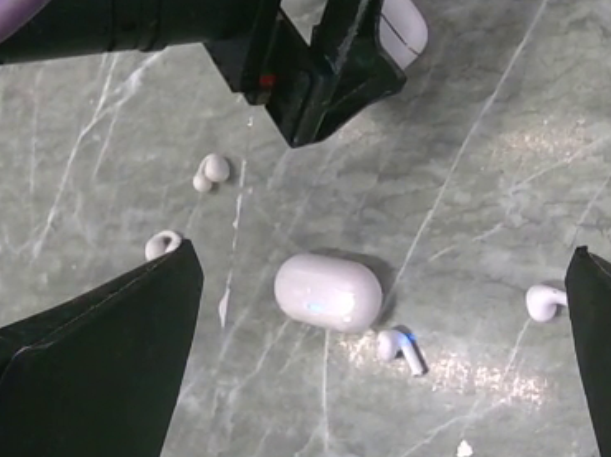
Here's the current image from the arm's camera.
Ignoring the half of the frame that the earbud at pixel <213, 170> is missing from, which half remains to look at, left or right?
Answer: Left
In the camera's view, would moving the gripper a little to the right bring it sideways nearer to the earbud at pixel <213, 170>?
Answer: No
